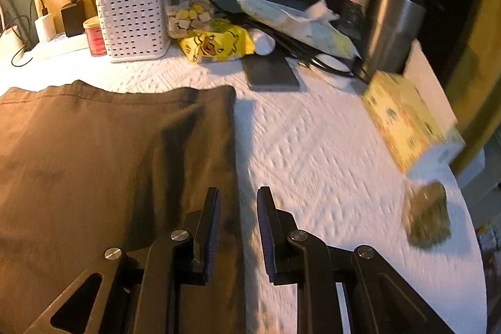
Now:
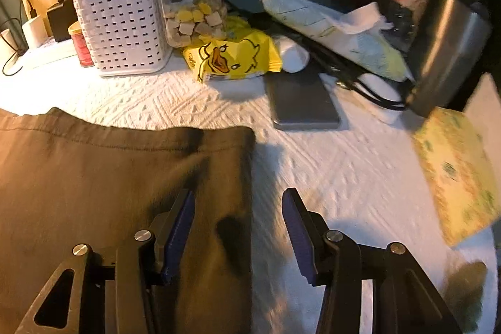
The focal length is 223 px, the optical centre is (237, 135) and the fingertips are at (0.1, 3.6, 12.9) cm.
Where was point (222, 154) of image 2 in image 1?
[212, 102]
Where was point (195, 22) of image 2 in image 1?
[191, 18]
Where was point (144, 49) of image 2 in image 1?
[150, 39]
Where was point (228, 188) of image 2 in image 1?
[218, 122]
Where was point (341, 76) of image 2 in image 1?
[300, 56]
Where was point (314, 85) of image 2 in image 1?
[280, 64]
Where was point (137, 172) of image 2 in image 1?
[148, 119]
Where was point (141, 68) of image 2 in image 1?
[147, 54]
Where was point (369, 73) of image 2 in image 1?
[323, 53]
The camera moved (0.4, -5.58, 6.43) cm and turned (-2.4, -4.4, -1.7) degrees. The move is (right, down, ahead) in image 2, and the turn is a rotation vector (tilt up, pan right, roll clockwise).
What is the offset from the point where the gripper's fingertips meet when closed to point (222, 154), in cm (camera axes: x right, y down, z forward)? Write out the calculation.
In image 1: (212, 102)
Lens distortion: small
Corrected for the turn = (212, 102) rotated by (2.4, 4.4, 1.7) degrees = (230, 92)
Shift in y = 92 - 154 = -62 px
Pixels from centre = 92 - 135 = -43 px
Depth = (focal length * move down - pixels from centre * move ahead) / shift = (223 * (-5.58) - (-43) * 6.43) / (-62) = (-1244.34 - (-276.49)) / (-62) = -967.85 / (-62) = 15.6 cm
Right of the camera = (x - centre x) * depth / focal length = (222 - 237) * 15.6 / 223 = -1.0 cm
Down from the camera = (y - centre y) * depth / focal length = (154 - 135) * 15.6 / 223 = 1.3 cm
From the fingertips = (right, down, depth) - fingertips = (-1.0, 1.3, 15.6) - (0.1, 3.6, 12.9) = (-1.1, -2.3, 2.7) cm
Between the fingers? no
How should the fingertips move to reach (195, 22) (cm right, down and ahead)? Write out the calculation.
In image 1: (191, 18)
Lens distortion: too large to triangulate
Depth: about 19.1 cm
Right of the camera: about -4.0 cm
Down from the camera: about -10.8 cm
From the fingertips = (right, down, depth) - fingertips = (-4.0, -10.8, 19.1) - (0.1, 3.6, 12.9) = (-4.1, -14.4, 6.2) cm
Between the fingers? no
